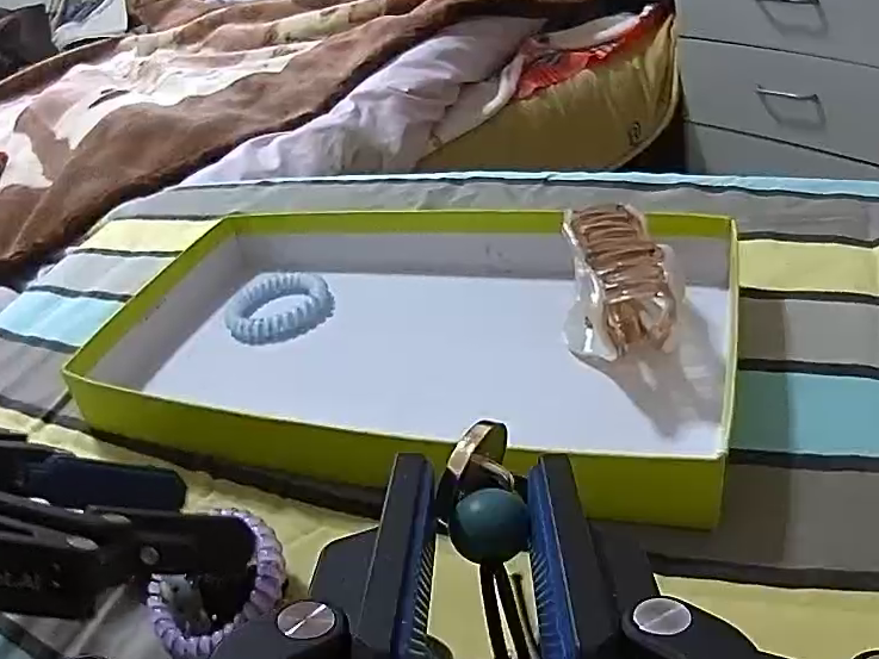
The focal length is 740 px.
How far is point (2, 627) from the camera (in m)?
0.212
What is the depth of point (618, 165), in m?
1.082
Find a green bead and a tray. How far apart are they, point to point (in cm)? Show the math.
Green bead: pixel (489, 528), depth ~ 11.4 cm
Tray: pixel (443, 329), depth ~ 32.9 cm
Gap across the image ~ 2.7 cm
Depth gap = 32.9 - 11.4 = 21.5 cm
Distance = sqrt(gap across the image**2 + depth gap**2) = sqrt(2.7**2 + 21.5**2) = 21.7 cm
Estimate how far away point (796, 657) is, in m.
0.171
